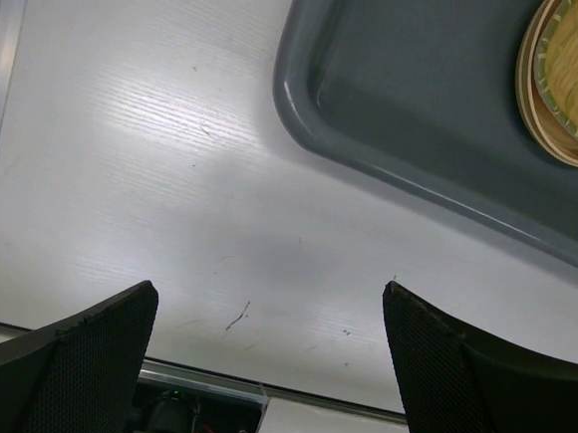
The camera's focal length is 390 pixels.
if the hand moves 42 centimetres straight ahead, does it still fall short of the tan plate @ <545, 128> no
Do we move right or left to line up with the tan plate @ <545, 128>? right
